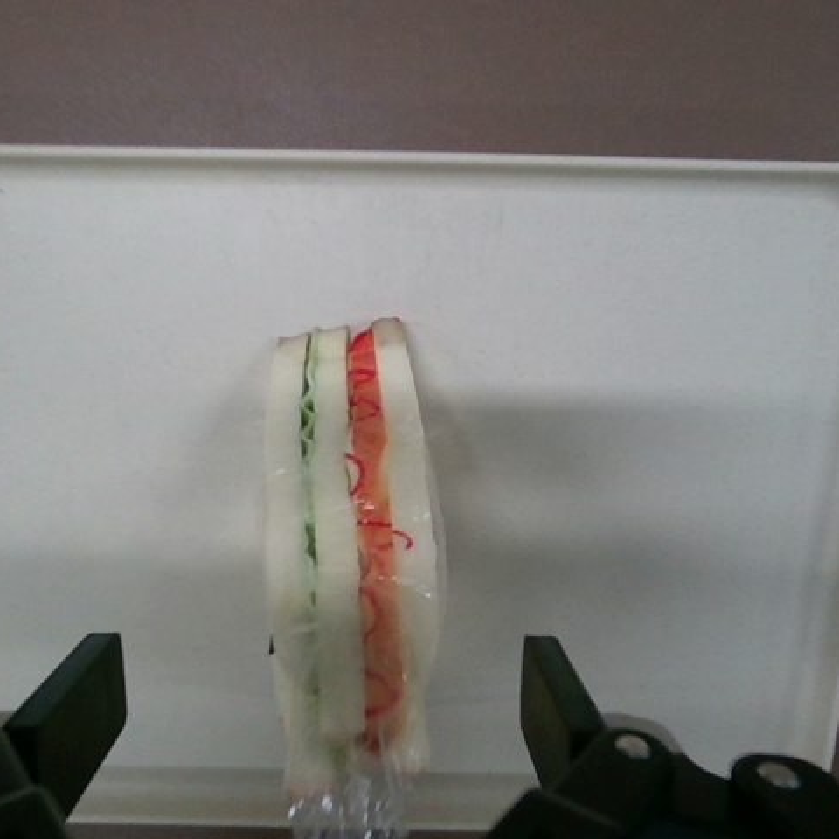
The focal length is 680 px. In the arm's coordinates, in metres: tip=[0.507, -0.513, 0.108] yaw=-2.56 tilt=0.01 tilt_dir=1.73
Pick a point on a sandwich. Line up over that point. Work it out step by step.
Sandwich: pixel (350, 561)
Going straight down, the gripper lands at: (333, 608)
Error right in the image: about 0.004 m
Error up in the image: about 0.009 m
Image right, in the arm's axes = (cos(yaw), sin(yaw)) = (cos(-2.56), sin(-2.56)) = (-0.836, -0.549)
Image up, in the arm's axes = (-sin(yaw), cos(yaw)) = (0.549, -0.836)
Move = error right * image right + error up * image up = 0.004 * (-0.836, -0.549) + 0.009 * (0.549, -0.836) = (0.002, -0.010) m
Target = tip + move = (0.507, -0.513) + (0.002, -0.010) = (0.509, -0.523) m
Length of the move = sqrt(0.002^2 + (-0.010)^2) = 0.010 m
Lined up already (within 0.02 m)? 0.010 < 0.02, so yes
